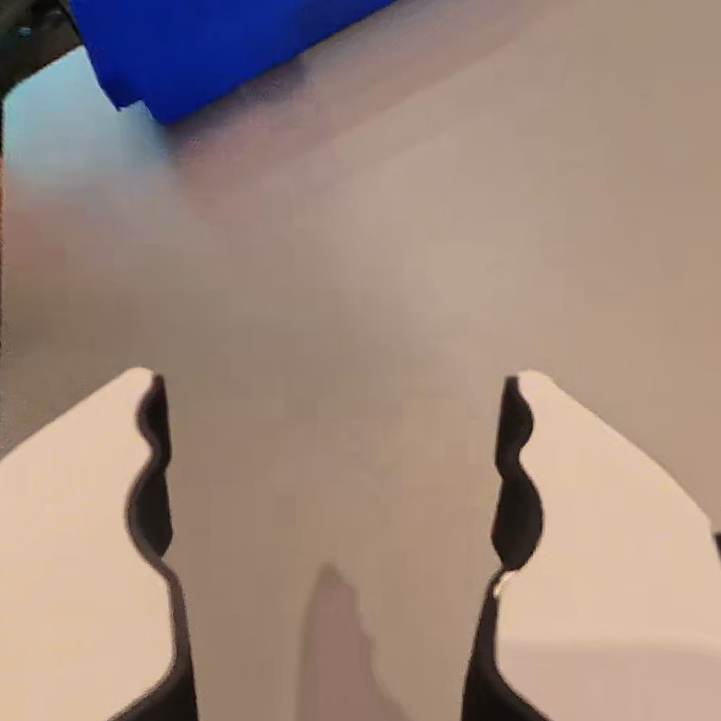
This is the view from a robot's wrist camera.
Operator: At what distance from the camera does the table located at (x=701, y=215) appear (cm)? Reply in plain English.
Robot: The table located at (x=701, y=215) has a depth from the camera of 31.9 cm.
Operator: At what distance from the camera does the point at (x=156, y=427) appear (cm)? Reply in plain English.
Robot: The point at (x=156, y=427) has a depth from the camera of 12.0 cm.
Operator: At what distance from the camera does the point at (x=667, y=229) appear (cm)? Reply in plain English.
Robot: The point at (x=667, y=229) has a depth from the camera of 32.1 cm.
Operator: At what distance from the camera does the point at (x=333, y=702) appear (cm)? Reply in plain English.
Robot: The point at (x=333, y=702) has a depth from the camera of 24.0 cm.
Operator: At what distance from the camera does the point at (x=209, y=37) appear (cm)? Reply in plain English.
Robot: The point at (x=209, y=37) has a depth from the camera of 51.0 cm.
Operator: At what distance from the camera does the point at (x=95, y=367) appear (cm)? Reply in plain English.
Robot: The point at (x=95, y=367) has a depth from the camera of 40.2 cm.
